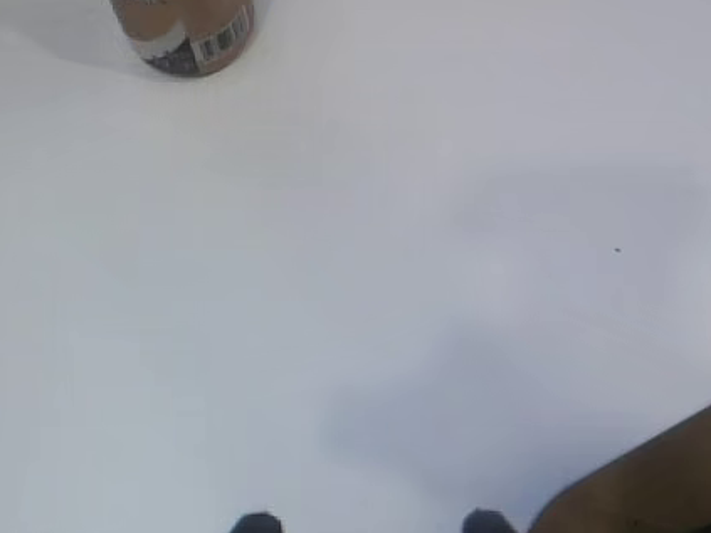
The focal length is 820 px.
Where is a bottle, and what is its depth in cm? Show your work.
Location: (189, 27)
Edges: (123, 27), (251, 27)
Apparent size = 251 - 123 = 128 px
Actual size ~ 5.3 cm
Depth = focal length * actual size / apparent size = 820 * 5.3 / 128 = 34.0 cm
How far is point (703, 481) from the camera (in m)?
1.113
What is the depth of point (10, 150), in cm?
35.9
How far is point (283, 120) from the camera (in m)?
0.358
